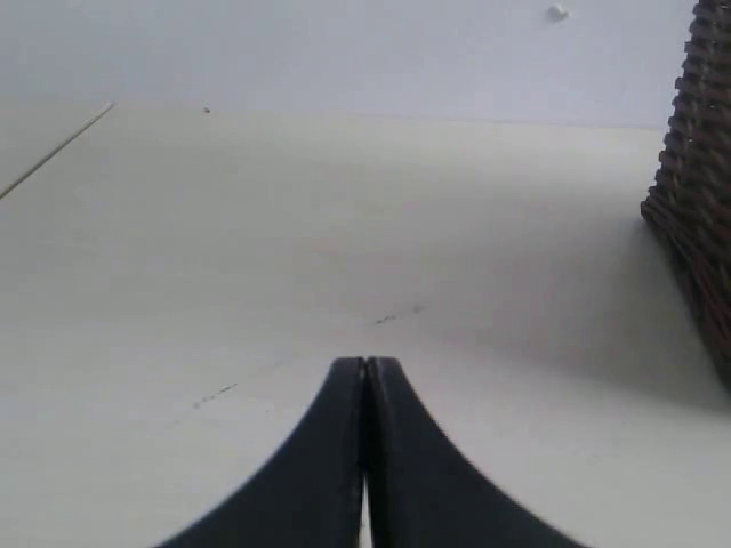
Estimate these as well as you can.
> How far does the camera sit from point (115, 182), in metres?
0.542
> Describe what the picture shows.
A dark gripper points out over a mostly bare, pale tabletop with a few dark marks on it, and part of a dark woven object is visible at the right edge.
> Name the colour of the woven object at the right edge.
Dark brown
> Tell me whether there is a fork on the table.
No, there isn't
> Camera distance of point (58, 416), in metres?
0.318
